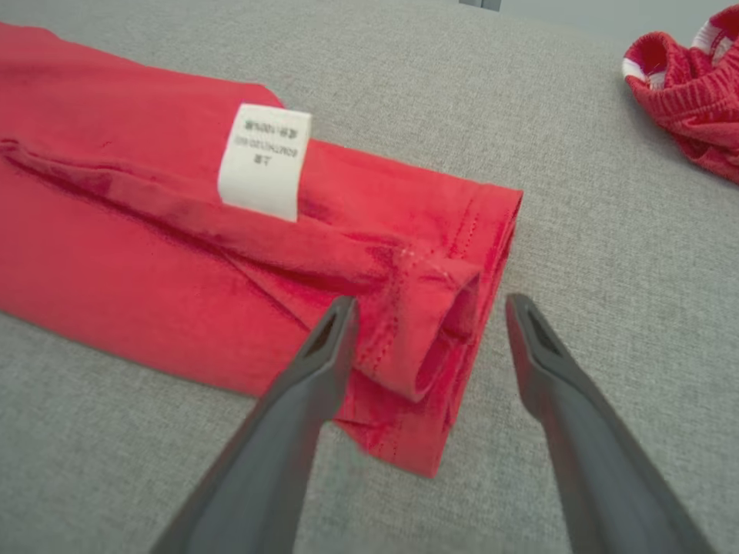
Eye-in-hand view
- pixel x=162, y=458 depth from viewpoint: 0.125 meters.
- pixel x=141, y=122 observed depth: 0.168 meters.
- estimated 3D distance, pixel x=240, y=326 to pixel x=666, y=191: 0.199 meters.
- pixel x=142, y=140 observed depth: 0.165 meters.
